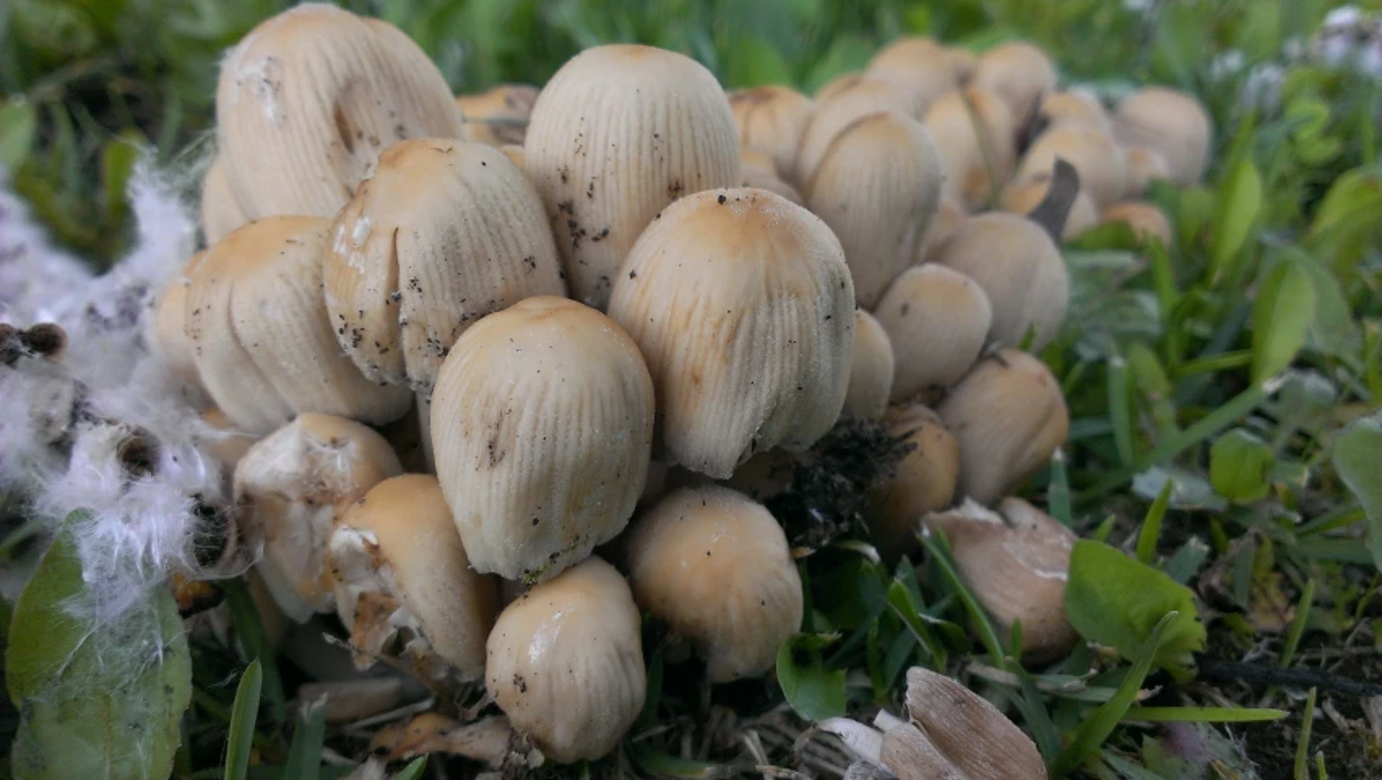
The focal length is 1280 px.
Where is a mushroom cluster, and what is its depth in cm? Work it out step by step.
Location: (635, 345)
Edge pixels: (197, 394), (1163, 239)
Size in the image = √((1163 - 197)² + (394 - 239)²) = 978 px
True size ≈ 10.5 cm
Depth = focal length × true size / size in the image = 1280 × 10.5 / 978 = 13.7 cm
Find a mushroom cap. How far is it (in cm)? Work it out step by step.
Location: (739, 327)
Edge pixels: (729, 190), (746, 457)
Size in the image = √((746 - 729)² + (457 - 190)²) = 268 px
True size ≈ 2.7 cm
Depth = focal length × true size / size in the image = 1280 × 2.7 / 268 = 12.9 cm
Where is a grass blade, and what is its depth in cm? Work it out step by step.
Location: (1202, 715)
Edge pixels: (1122, 717), (1288, 714)
Size in the image = √((1288 - 1122)² + (717 - 714)²) = 166 px
True size ≈ 1.8 cm
Depth = focal length × true size / size in the image = 1280 × 1.8 / 166 = 13.9 cm
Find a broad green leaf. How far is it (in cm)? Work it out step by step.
Location: (1131, 606)
Edge pixels: (1071, 564), (1197, 650)
Size in the image = √((1197 - 1071)² + (650 - 564)²) = 153 px
True size ≈ 1.7 cm
Depth = focal length × true size / size in the image = 1280 × 1.7 / 153 = 14.2 cm
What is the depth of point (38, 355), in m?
0.15
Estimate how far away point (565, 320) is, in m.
0.12
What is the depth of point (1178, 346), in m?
0.19
